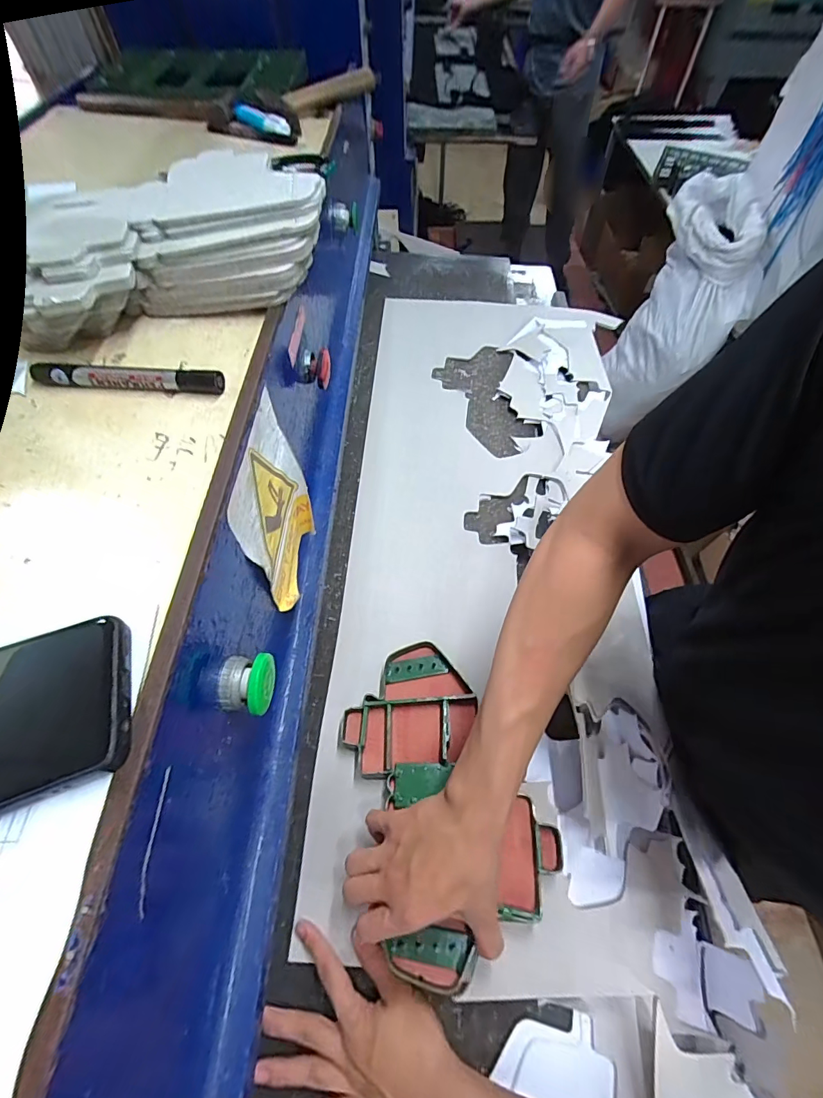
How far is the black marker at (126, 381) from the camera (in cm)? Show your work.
Edges: (29, 375), (225, 383)
Actual size across the line of sight ≈ 14.7 cm
Size in the image = sqrt((225 - 29)^2 + (383 - 375)^2) = 196 px
Focal length ≈ 440 px
Depth = focal length * actual size / size in the image = 440 * 14.7 / 196 = 33.0 cm
